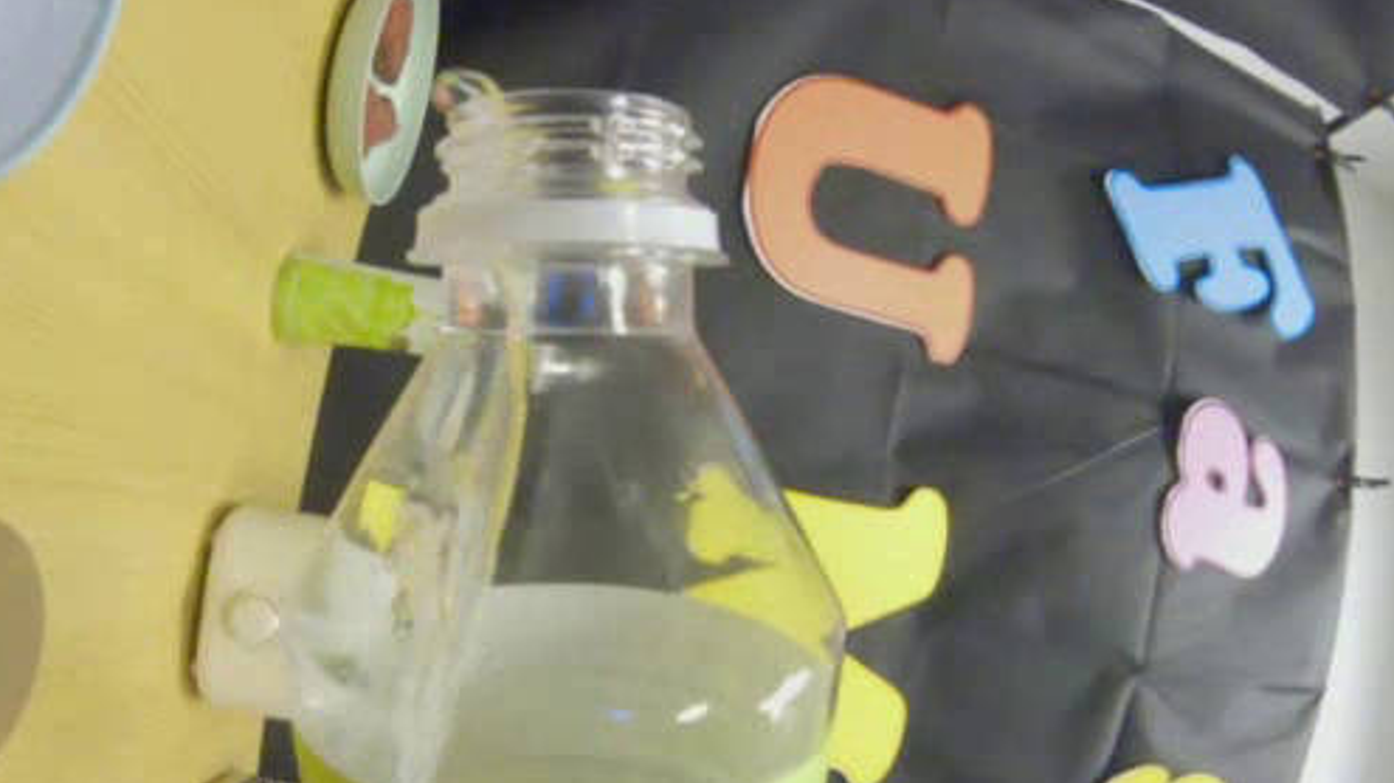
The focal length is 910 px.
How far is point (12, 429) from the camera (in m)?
0.328
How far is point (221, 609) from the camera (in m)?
0.546
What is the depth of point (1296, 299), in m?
0.920
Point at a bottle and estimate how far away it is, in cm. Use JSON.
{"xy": [567, 629], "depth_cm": 9.0}
